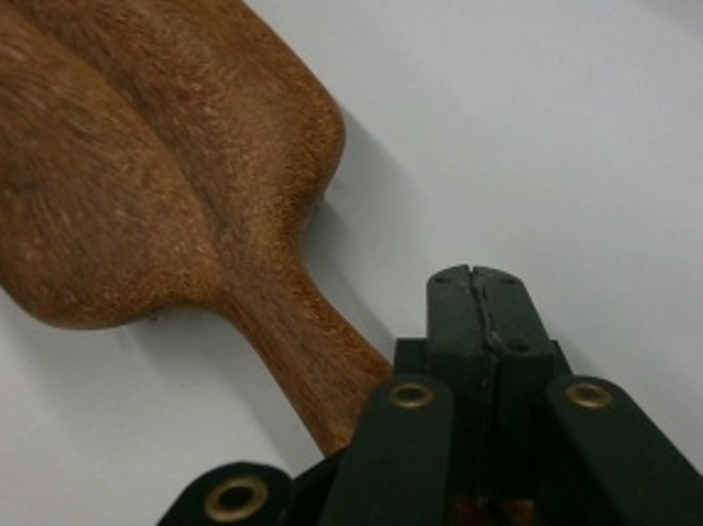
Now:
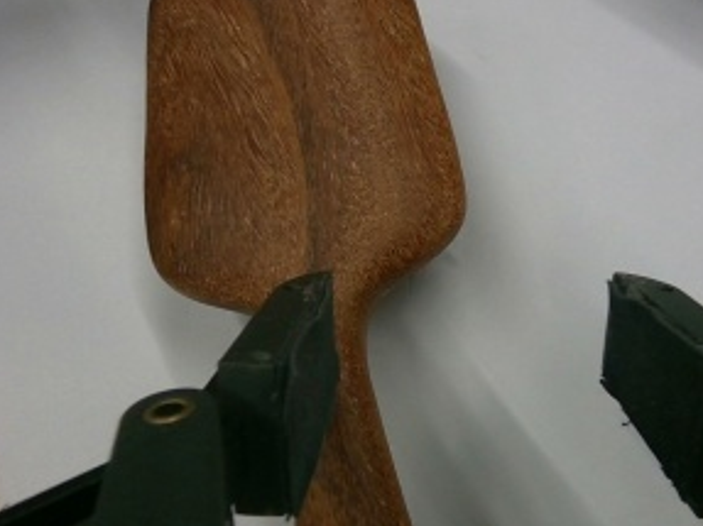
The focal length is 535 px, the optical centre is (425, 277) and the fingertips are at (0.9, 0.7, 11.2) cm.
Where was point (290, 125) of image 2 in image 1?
[114, 98]
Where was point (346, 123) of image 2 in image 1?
[177, 73]
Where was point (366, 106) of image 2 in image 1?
[188, 49]
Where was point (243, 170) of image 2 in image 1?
[85, 164]
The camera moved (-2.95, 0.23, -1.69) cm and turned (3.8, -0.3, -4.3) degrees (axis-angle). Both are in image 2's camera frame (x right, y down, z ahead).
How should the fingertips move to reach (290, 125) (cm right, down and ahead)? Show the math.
Match in image 1: (114, 98)
Lens distortion: small
Without the rotation = (114, 98) rotated by (-3.8, 0.3, 4.3) degrees = (137, 115)
Parallax in x = 137 - 290 = -153 px
Pixels from centre = 137 - 425 = -288 px
Depth = (focal length * move right - pixels from centre * move ahead) / parallax = (535 * (-2.95) - (-288) * (-1.69)) / (-153) = (-1578.25 - 486.72) / (-153) = -2064.97 / (-153) = 13.5 cm
Right of the camera = (x - centre x) * depth / focal length = (290 - 425) * 13.5 / 535 = -3.4 cm
Down from the camera = (y - centre y) * depth / focal length = (125 - 277) * 13.5 / 535 = -3.8 cm
From the fingertips = (right, down, depth) - fingertips = (-3.4, -3.8, 13.5) - (0.9, 0.7, 11.2) = (-4.3, -4.5, 2.3) cm
Between the fingers? no
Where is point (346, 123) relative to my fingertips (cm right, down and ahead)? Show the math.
Match in image 1: (177, 73)
Lens distortion: small
Without the rotation = (177, 73) rotated by (-3.8, 0.3, 4.3) degrees = (200, 96)
Parallax in x = 200 - 346 = -146 px
Pixels from centre = 200 - 425 = -225 px
Depth = (focal length * move right - pixels from centre * move ahead) / parallax = (535 * (-2.95) - (-225) * (-1.69)) / (-146) = (-1578.25 - 380.25) / (-146) = -1958.5 / (-146) = 13.4 cm
Right of the camera = (x - centre x) * depth / focal length = (346 - 425) * 13.4 / 535 = -2.0 cm
Down from the camera = (y - centre y) * depth / focal length = (123 - 277) * 13.4 / 535 = -3.9 cm
From the fingertips = (right, down, depth) - fingertips = (-2.0, -3.9, 13.4) - (0.9, 0.7, 11.2) = (-2.9, -4.6, 2.2) cm
Between the fingers? no
